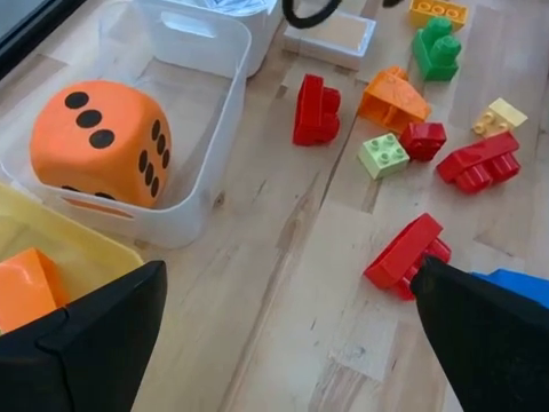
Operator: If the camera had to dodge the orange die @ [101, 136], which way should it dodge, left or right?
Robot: Right.
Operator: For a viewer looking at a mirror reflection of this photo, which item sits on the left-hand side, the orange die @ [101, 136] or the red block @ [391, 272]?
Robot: The red block.
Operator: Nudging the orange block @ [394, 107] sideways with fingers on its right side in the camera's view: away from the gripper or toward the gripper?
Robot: Toward the gripper.
